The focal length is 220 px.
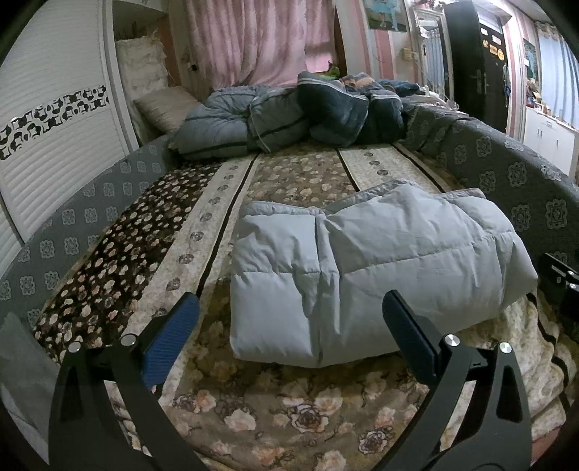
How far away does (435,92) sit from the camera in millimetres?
1674

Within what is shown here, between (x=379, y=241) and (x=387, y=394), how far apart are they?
0.226 m

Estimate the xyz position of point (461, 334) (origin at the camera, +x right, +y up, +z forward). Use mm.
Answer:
(297, -177, 271)

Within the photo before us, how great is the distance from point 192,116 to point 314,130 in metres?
0.764

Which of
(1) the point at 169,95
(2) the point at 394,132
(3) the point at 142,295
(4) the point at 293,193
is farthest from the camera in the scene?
(1) the point at 169,95

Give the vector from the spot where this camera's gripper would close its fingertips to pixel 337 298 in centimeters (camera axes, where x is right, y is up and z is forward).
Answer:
(6.1, -5.0, 13.9)

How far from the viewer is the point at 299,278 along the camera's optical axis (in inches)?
11.32

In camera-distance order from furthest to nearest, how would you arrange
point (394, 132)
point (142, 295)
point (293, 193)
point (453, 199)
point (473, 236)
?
1. point (394, 132)
2. point (293, 193)
3. point (142, 295)
4. point (453, 199)
5. point (473, 236)

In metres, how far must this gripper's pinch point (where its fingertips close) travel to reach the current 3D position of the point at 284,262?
0.169

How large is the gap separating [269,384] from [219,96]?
1552 mm

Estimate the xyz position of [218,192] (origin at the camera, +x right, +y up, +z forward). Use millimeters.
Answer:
(-288, 160, 871)

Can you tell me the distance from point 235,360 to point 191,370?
0.080 meters

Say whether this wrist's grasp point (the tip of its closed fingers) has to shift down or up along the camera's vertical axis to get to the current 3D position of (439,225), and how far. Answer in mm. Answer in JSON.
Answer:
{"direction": "up", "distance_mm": 43}

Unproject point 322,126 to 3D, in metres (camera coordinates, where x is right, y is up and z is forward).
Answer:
(0.166, 0.528, 1.031)

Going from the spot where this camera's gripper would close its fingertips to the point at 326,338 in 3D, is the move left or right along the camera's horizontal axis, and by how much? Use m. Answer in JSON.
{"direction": "right", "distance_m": 0.045}

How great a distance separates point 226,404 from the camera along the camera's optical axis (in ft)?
0.788

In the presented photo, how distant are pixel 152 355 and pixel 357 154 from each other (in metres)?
1.068

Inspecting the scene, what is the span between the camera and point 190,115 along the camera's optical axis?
1172 millimetres

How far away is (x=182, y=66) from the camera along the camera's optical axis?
1.590 metres

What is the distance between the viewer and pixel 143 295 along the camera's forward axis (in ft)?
1.540

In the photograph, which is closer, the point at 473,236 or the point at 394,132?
the point at 473,236

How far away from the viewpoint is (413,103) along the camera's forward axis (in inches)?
36.86

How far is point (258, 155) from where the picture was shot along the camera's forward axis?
1.160 metres

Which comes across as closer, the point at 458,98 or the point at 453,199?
the point at 453,199

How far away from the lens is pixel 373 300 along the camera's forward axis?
251 mm

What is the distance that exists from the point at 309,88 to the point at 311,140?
316 millimetres

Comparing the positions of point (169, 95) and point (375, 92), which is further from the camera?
point (169, 95)
